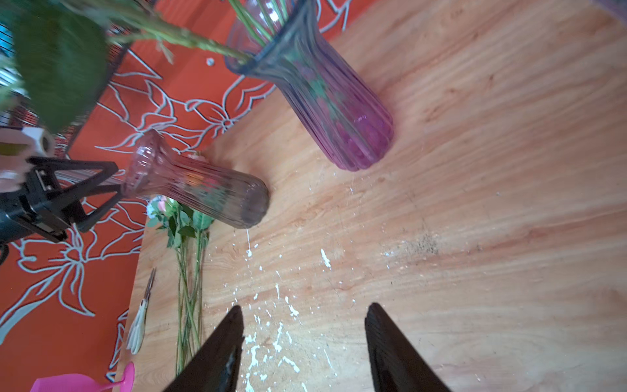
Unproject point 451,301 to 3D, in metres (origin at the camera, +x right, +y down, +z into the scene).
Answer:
(0.150, 0.109, 0.226)

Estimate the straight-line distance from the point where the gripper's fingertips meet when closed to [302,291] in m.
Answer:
0.260

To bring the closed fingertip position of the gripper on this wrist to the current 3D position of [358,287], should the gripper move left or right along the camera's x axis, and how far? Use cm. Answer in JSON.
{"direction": "right", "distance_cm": 6.9}

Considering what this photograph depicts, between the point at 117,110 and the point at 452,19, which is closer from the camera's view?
the point at 452,19

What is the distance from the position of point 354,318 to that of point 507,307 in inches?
6.06

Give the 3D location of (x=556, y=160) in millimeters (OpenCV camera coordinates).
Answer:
(241, -26, 211)

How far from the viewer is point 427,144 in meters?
0.288

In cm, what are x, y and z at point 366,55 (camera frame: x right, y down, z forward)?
(11.1, -22.8, 40.1)

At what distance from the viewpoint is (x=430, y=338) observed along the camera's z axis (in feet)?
0.747

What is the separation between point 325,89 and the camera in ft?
0.752

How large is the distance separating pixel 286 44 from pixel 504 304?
0.289 m

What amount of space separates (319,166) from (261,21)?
22.5 centimetres

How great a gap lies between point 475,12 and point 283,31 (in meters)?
0.310

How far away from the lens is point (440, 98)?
29.7 cm

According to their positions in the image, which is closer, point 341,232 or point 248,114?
point 341,232

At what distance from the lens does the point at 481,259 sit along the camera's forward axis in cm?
22.2

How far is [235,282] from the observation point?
0.431 meters

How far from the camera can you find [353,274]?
0.296 metres

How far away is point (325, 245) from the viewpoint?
0.335 m

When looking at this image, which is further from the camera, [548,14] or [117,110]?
[117,110]

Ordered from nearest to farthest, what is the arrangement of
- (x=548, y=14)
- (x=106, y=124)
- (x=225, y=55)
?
(x=225, y=55) → (x=548, y=14) → (x=106, y=124)

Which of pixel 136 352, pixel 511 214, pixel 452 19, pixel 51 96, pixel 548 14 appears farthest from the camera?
pixel 136 352

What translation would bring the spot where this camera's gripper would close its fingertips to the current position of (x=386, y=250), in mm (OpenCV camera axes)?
(104, 22, 185)

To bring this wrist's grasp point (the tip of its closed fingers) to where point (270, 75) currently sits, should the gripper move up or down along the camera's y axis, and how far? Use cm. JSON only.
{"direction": "up", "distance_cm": 14.7}

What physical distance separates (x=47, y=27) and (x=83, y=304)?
0.866 meters

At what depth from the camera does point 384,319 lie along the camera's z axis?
8.1 centimetres
